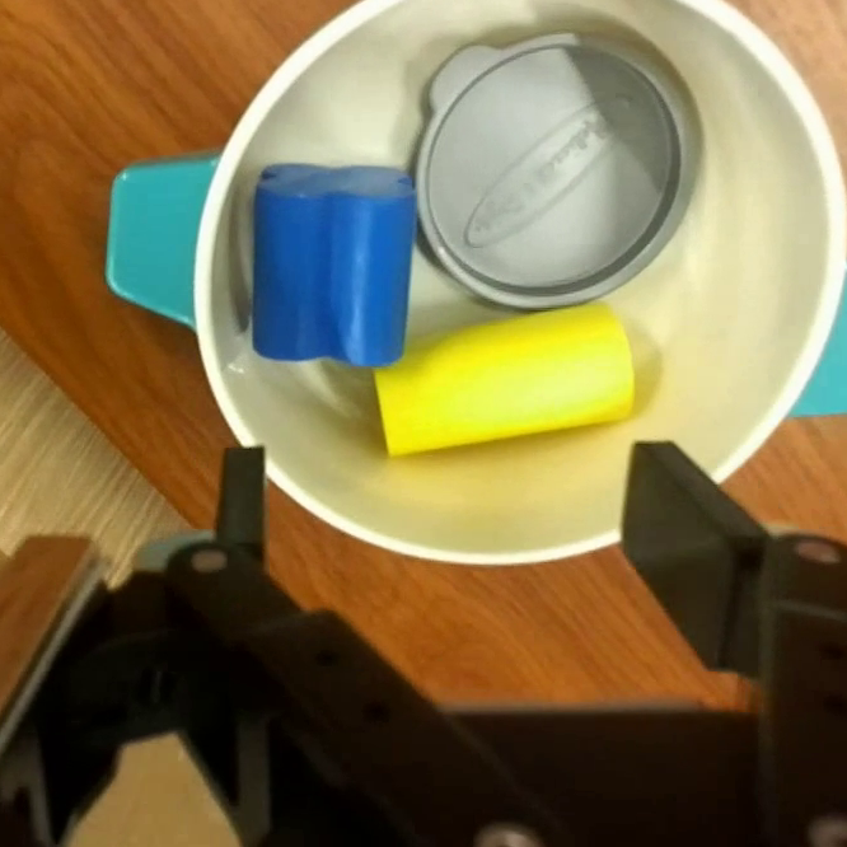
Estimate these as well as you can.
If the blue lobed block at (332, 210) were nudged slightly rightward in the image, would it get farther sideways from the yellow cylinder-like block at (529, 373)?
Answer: No.
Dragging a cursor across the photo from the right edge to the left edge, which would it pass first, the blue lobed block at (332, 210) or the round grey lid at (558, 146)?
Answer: The round grey lid.
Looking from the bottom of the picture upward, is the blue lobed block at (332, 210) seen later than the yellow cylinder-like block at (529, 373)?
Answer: Yes.
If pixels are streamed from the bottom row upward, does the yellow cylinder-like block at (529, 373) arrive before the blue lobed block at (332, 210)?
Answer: Yes.
